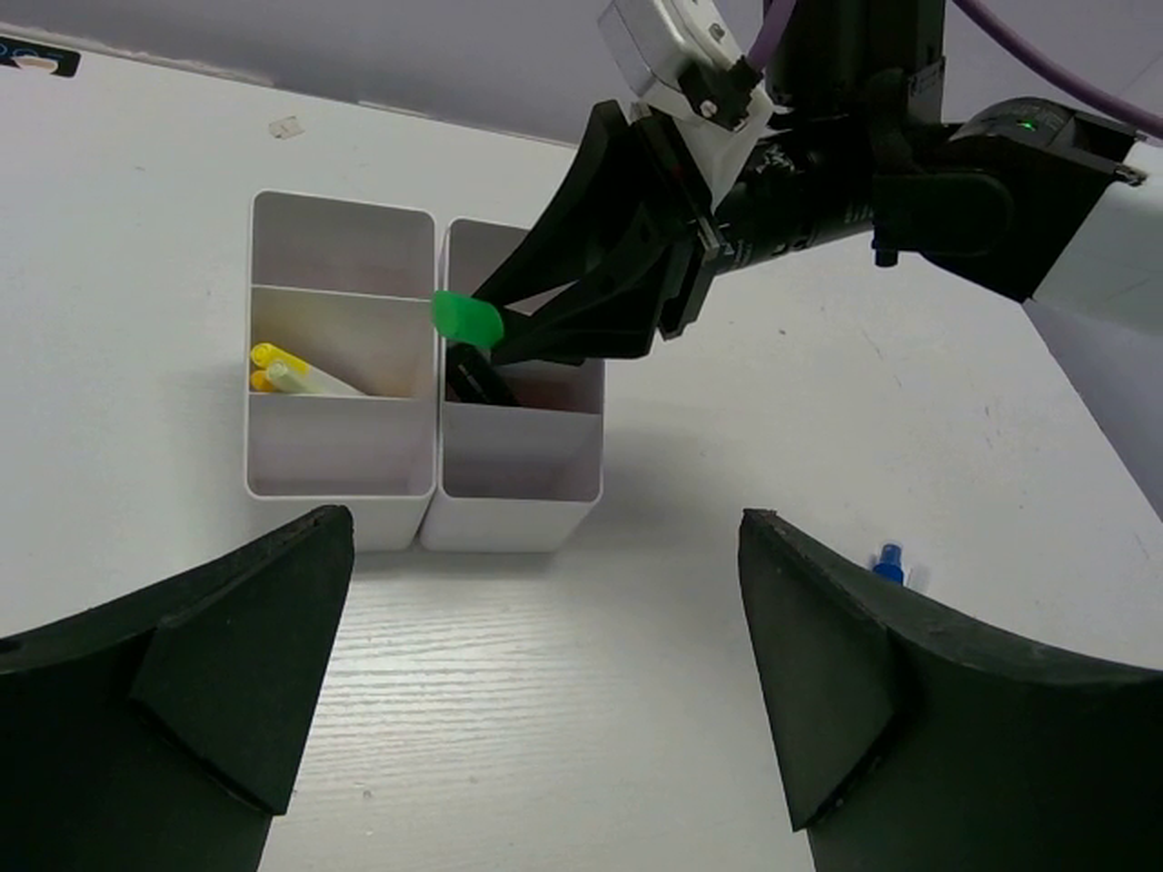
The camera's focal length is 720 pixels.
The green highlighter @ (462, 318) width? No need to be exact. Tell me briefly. Maybe 2 cm.
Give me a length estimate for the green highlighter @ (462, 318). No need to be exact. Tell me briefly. I'd say 3 cm.
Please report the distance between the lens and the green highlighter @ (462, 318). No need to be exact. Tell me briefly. Close to 32 cm.
